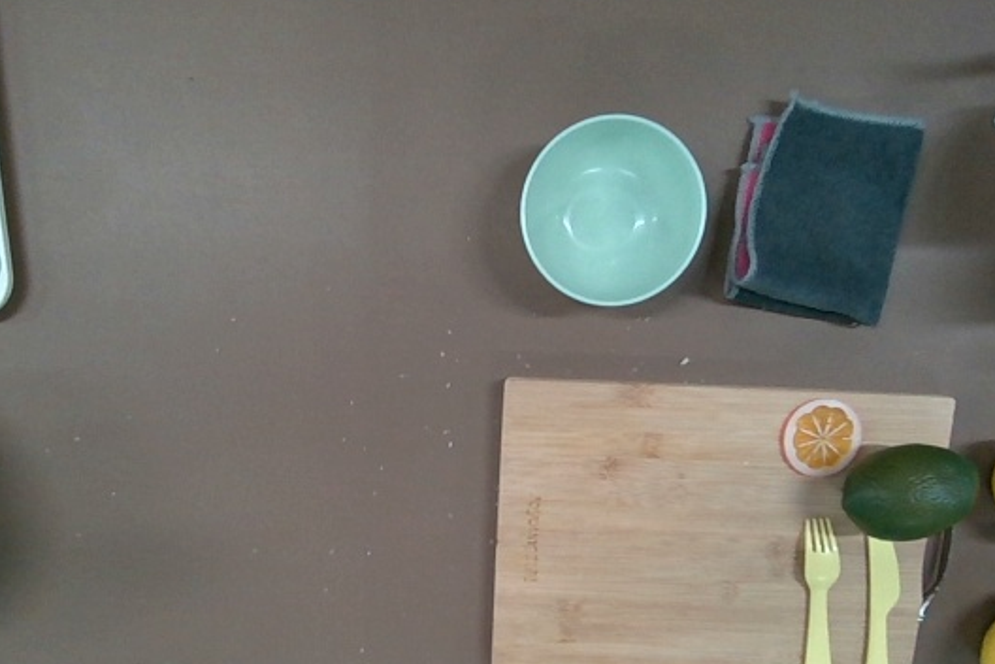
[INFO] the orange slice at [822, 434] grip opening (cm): 6
